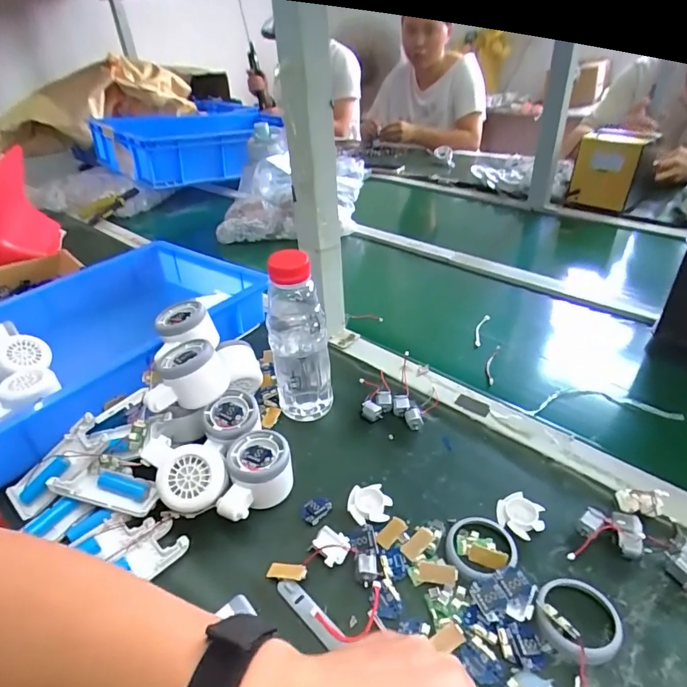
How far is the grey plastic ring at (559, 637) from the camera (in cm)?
34.5
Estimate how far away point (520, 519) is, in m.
0.414
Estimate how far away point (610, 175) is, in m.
0.990
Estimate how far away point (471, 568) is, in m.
0.386
